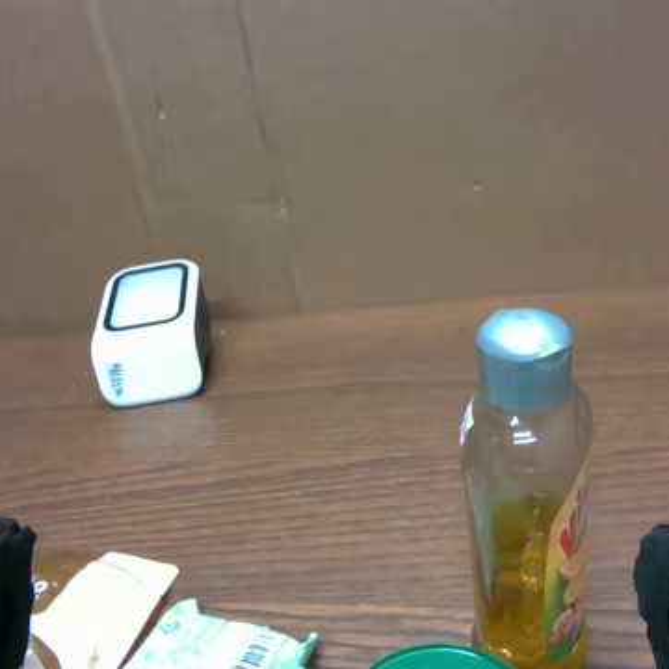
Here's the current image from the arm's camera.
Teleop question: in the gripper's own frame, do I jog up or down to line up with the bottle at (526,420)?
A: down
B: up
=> A
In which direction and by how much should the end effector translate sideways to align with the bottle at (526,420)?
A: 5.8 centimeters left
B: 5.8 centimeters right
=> B
